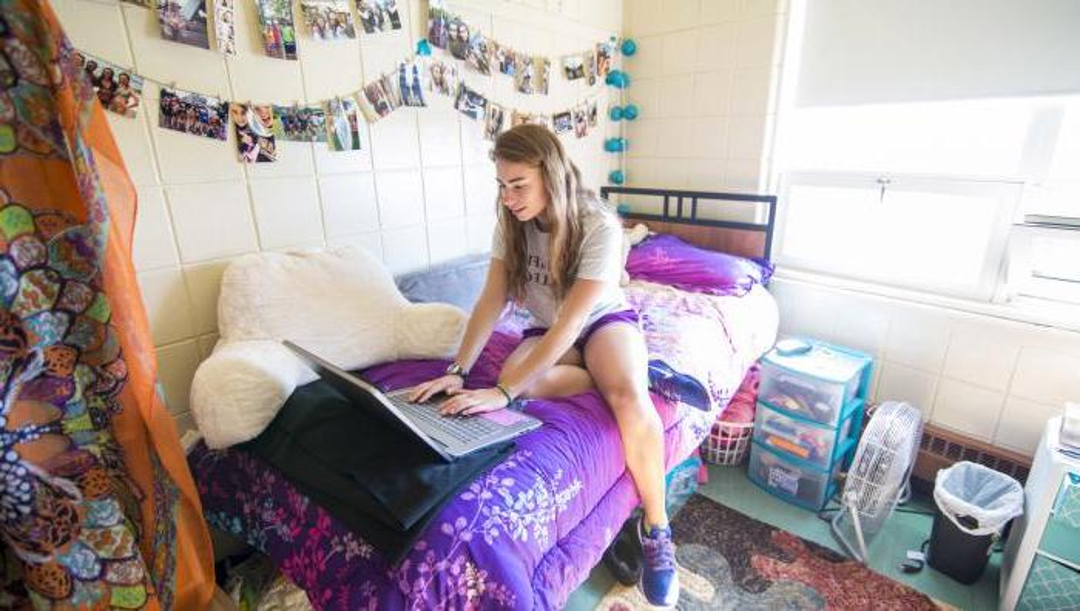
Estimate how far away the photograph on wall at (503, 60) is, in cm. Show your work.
Opposite edges: (504, 45), (505, 75)
Real size ≈ 12.3 cm
Size in pixels = √((505 - 504)² + (75 - 45)²) = 30 px
Focal length ≈ 510 px
Distance = focal length × real size / size in pixels = 510 × 12.3 / 30 = 209.1 cm
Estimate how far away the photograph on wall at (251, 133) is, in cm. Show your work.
Opposite edges: (252, 103), (252, 163)
Real size ≈ 17.3 cm
Size in pixels = 163 - 103 = 60 px
Distance = focal length × real size / size in pixels = 510 × 17.3 / 60 = 147.1 cm
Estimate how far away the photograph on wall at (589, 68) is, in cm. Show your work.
Opposite edges: (590, 51), (590, 85)
Real size ≈ 17.2 cm
Size in pixels = 85 - 51 = 34 px
Distance = focal length × real size / size in pixels = 510 × 17.2 / 34 = 258.0 cm
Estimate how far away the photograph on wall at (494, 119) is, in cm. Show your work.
Opposite edges: (496, 103), (491, 141)
Real size ≈ 16.0 cm
Size in pixels = √((496 - 491)² + (141 - 103)²) = 38 px
Distance = focal length × real size / size in pixels = 510 × 16.0 / 38 = 214.7 cm
